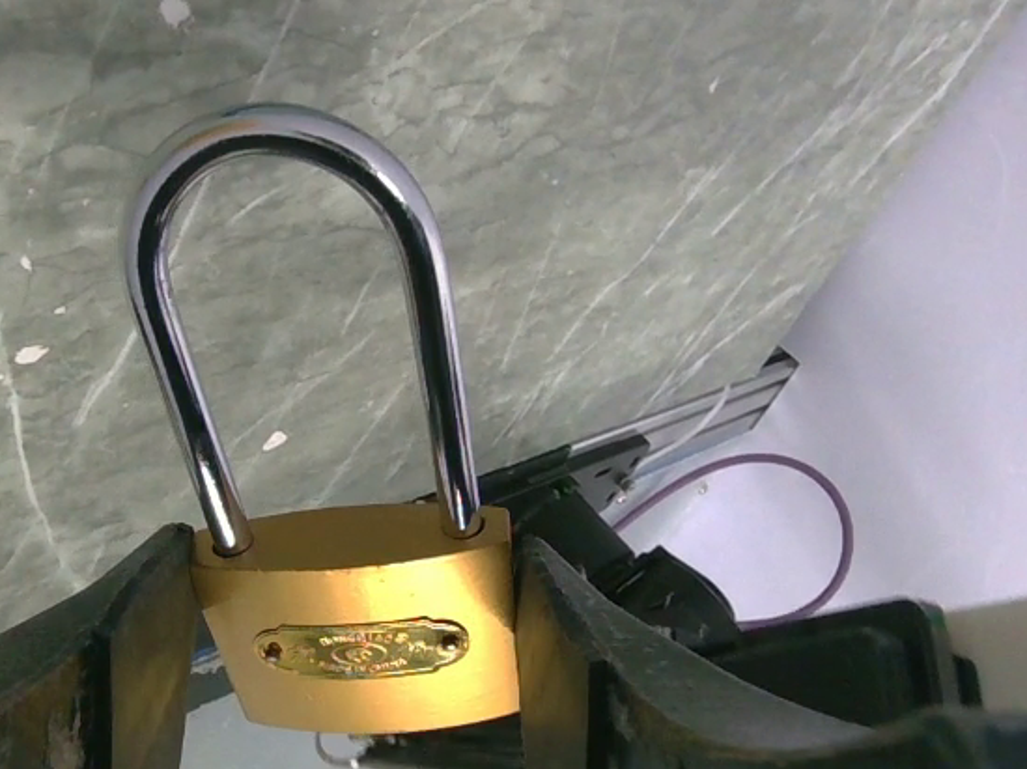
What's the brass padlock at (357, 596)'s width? 4.6cm
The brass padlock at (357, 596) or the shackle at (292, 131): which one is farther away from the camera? The brass padlock
